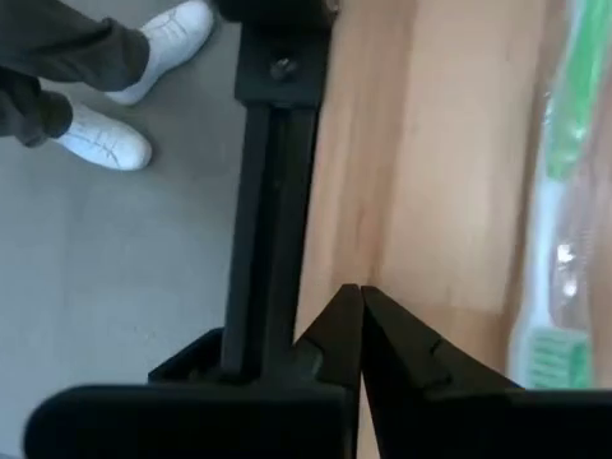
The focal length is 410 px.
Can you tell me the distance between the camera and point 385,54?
0.11 m

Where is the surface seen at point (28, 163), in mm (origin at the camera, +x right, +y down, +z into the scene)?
(-692, -164, 1053)

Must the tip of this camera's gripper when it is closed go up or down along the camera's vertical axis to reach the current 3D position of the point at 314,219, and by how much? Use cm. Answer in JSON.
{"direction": "up", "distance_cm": 2.2}

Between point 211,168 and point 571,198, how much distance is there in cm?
91.1

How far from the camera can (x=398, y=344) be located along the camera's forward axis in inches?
2.82

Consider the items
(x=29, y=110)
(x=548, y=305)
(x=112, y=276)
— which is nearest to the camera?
(x=548, y=305)

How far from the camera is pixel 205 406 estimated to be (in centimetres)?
3.5

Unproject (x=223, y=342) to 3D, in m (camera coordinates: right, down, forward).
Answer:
(-0.024, 0.033, 0.122)

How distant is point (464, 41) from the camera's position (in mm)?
105

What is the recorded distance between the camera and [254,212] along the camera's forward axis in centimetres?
11.7

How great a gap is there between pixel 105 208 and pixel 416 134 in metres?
1.04

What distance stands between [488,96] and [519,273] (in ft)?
0.15

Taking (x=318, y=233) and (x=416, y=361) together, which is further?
(x=318, y=233)

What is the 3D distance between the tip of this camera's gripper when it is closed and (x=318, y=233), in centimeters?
2.2

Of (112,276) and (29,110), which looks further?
(112,276)

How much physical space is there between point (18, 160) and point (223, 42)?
1.971 ft

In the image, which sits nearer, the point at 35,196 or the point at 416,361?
the point at 416,361

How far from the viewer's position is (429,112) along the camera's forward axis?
4.23 inches

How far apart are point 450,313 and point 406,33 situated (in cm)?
7.5

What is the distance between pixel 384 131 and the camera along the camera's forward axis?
11.0 centimetres

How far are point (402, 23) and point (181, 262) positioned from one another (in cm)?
94.0

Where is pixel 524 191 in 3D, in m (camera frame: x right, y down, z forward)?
(0.056, -0.010, 0.104)

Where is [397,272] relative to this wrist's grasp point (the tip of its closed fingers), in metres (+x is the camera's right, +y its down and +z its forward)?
(0.010, -0.008, 0.002)

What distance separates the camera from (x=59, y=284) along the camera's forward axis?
1052mm

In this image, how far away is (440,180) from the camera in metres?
0.11

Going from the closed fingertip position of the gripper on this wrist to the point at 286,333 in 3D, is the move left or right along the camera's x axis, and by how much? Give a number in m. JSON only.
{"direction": "left", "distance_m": 0.020}

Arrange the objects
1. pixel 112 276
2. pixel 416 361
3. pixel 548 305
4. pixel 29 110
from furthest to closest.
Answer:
1. pixel 112 276
2. pixel 29 110
3. pixel 548 305
4. pixel 416 361
